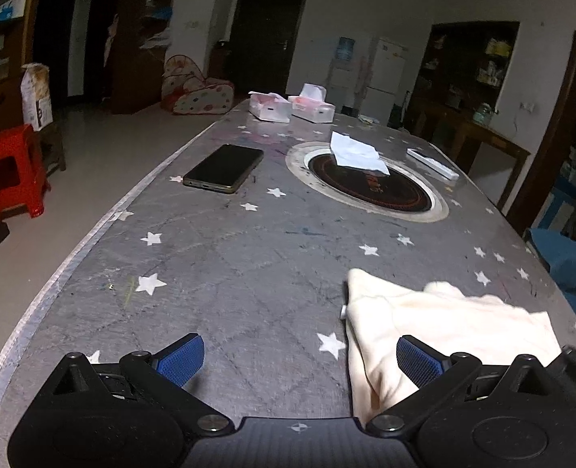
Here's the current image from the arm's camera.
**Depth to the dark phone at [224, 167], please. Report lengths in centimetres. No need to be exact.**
43 centimetres

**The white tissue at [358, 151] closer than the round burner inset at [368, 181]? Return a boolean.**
False

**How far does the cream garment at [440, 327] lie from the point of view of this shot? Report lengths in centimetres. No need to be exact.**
23 centimetres

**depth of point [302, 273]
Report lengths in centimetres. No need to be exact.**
28 centimetres

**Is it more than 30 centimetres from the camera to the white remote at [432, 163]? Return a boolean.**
True

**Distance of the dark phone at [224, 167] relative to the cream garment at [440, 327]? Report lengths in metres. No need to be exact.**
0.35 metres

